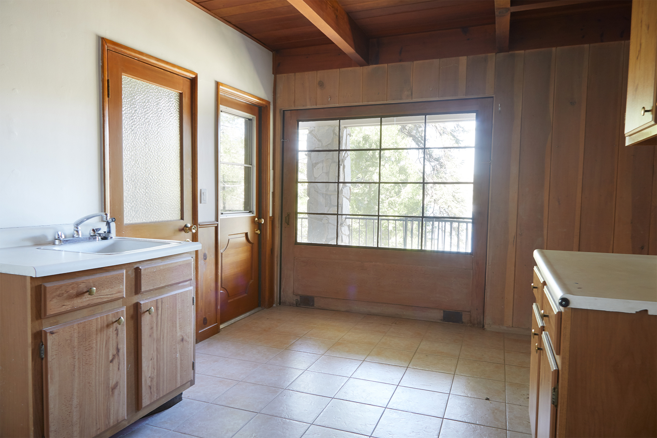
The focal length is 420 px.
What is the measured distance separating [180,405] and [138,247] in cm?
87

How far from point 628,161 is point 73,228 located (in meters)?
3.69

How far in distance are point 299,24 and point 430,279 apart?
2449 mm

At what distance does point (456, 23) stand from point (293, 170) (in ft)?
6.31

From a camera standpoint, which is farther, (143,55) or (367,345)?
(367,345)

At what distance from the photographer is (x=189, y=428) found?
2.02 meters

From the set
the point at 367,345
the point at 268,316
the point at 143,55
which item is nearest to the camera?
the point at 143,55

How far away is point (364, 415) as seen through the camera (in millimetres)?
2164

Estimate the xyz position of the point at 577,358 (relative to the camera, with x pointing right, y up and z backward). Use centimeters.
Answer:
(70, -39, -118)

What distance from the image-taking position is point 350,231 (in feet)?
13.1

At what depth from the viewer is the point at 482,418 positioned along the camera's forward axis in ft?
7.04

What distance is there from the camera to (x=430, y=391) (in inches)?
96.0

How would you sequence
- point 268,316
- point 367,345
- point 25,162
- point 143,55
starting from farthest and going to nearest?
point 268,316
point 367,345
point 143,55
point 25,162

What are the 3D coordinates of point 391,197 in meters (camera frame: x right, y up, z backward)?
(0.57, 0.19, -3.86)

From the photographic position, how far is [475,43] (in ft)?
11.5

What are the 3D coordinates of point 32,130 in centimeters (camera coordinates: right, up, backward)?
(-142, 42, -202)

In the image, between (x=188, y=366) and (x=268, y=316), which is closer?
(x=188, y=366)

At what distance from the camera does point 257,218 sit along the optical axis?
4027 millimetres

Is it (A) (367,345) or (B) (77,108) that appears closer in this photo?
(B) (77,108)

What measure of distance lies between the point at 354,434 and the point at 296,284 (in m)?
2.29

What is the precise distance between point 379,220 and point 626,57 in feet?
7.37

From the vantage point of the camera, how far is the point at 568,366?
119 cm

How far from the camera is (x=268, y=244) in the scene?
4.14 metres
